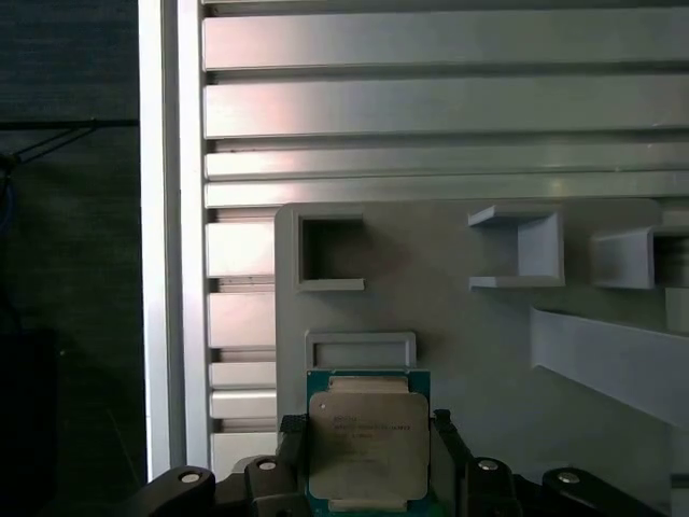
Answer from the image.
1. Tell me the distance between the camera and the spot at pixel <240, 246>. I need it in mm.
244 mm.
2. Tell me the distance between the camera and the cpu located at <369, 448>. I need it in mm.
150 mm.
3. Tell me the distance between the camera and the spot at pixel <307, 110>. I need it in mm.
245 mm.
4. Tell me the distance between the camera and the spot at pixel <399, 66>. I need it in mm.
245 mm.
5. Tell me the distance between the camera and the spot at pixel <252, 189>. I need it in mm.
245 mm.
6. Tell me the distance between the camera and the spot at pixel <154, 313>. I need it in mm.
243 mm.
7. The spot at pixel <240, 246> from the cpu located at <369, 448>, distance, in mm?
138 mm.
